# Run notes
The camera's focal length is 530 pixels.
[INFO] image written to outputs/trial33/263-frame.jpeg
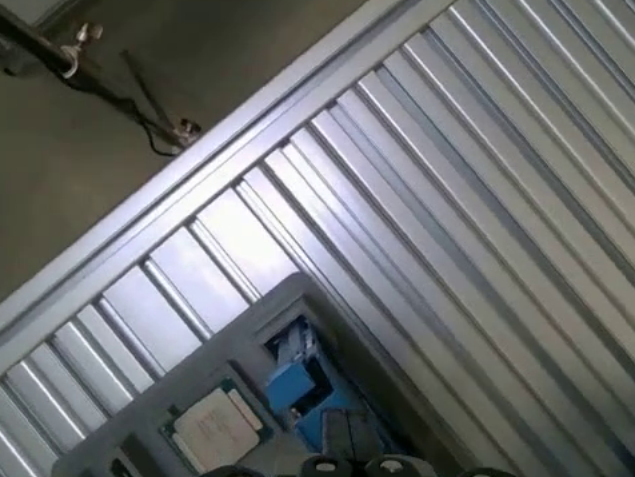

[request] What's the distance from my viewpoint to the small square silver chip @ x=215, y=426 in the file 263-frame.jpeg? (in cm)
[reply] 31.4 centimeters.
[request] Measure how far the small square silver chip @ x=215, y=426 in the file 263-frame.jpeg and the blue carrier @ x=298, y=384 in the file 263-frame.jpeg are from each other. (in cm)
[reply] 16.0 centimeters.
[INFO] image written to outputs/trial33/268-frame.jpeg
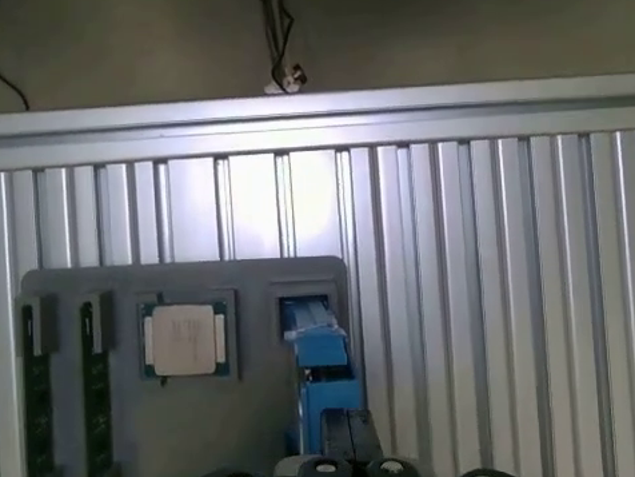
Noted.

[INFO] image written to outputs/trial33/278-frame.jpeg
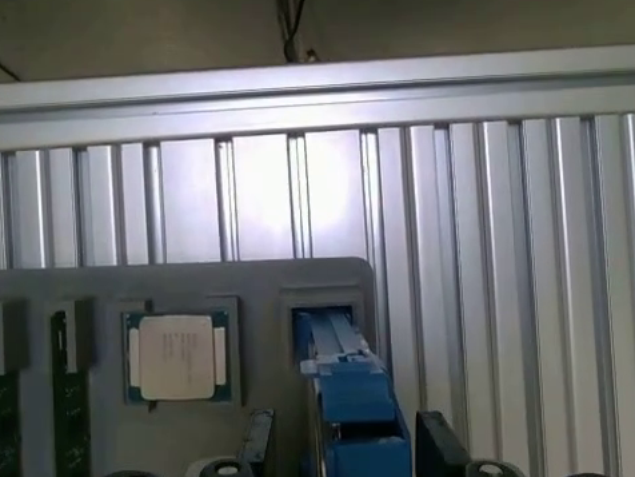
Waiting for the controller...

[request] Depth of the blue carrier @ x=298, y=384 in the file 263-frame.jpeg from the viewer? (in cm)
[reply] 17.8 centimeters.
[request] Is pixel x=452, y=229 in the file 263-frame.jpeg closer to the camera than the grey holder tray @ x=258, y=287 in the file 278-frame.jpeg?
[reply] No.
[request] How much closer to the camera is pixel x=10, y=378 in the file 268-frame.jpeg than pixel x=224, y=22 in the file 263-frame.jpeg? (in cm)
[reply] 83.5 centimeters.
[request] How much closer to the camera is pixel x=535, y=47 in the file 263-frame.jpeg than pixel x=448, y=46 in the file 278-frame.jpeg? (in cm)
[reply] 76.1 centimeters.
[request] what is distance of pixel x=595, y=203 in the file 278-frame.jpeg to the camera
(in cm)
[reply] 28.8 centimeters.
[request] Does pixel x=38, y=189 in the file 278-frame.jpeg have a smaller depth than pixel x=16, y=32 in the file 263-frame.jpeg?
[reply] Yes.
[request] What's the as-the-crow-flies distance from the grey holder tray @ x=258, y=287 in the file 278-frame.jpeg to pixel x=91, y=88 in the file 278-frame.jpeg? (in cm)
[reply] 14.2 centimeters.
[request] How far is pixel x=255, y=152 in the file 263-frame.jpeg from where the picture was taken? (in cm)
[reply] 34.0 centimeters.
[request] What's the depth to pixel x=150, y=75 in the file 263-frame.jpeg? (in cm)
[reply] 116.6 centimeters.
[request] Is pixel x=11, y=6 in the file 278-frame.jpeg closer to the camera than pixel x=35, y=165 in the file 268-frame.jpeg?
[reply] No.
